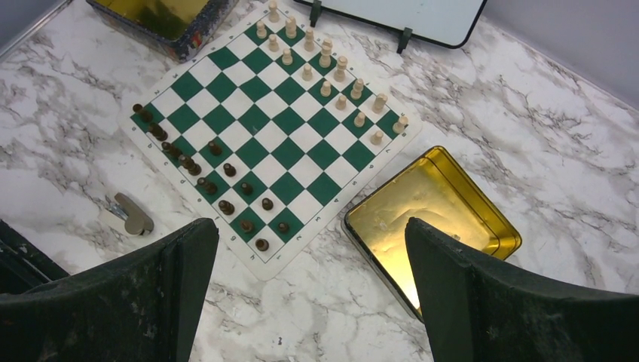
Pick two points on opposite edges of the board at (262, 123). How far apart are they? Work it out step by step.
True span ≈ 32.9 cm
Edges: (196, 56), (344, 205)
Span in the image = √((344 − 196)² + (205 − 56)²) = 210 px
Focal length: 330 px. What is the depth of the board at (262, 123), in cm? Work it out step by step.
Depth = focal length × true span ÷ span in the image = 330 × 32.9 ÷ 210 = 51.7 cm
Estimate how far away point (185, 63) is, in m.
0.508
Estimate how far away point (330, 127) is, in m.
0.496
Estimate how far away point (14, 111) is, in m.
0.476
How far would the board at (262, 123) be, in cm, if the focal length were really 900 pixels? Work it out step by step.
Depth = focal length × true span ÷ span in the image = 900 × 32.9 ÷ 210 = 141.0 cm
